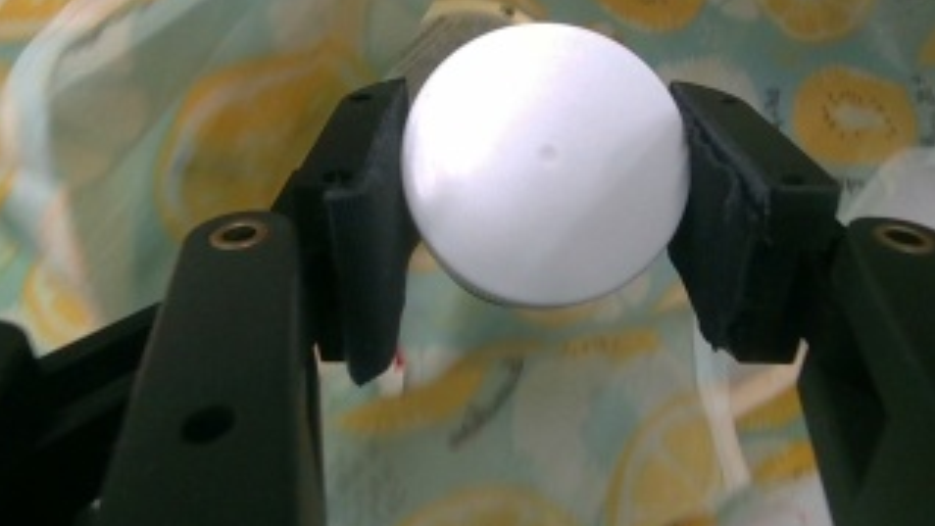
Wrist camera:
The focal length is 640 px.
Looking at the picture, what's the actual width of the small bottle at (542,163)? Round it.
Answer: 4 cm wide.
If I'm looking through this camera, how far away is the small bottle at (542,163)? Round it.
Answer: The small bottle at (542,163) sits about 8 cm away.
